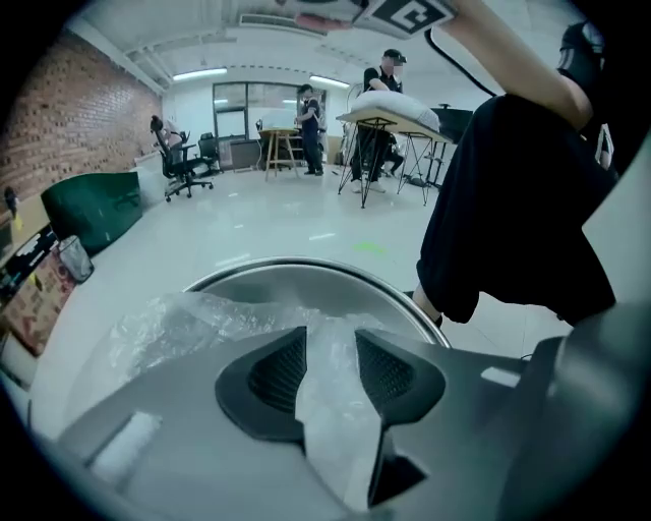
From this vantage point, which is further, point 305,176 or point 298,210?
point 305,176

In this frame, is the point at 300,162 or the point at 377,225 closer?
the point at 377,225

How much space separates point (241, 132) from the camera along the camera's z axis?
3172 mm

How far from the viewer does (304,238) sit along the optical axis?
78.1 centimetres

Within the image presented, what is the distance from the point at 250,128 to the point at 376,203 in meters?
4.249

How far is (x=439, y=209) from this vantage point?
0.783 ft

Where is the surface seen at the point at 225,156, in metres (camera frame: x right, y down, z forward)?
(-2.738, -2.660, 3.248)

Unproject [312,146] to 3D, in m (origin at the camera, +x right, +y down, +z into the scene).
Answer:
(-0.216, -1.628, 2.001)

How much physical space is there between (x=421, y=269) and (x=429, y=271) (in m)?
0.033

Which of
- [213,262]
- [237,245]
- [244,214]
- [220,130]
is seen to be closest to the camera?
[213,262]

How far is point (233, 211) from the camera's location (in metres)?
1.063

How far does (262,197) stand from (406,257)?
4.253ft

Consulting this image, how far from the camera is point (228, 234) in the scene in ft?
2.565

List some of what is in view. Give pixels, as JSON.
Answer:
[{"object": "clear trash bag", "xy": [187, 320]}]

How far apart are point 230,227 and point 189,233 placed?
0.946 ft

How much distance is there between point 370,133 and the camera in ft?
4.110

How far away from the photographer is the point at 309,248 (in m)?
0.710

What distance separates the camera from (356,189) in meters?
1.620
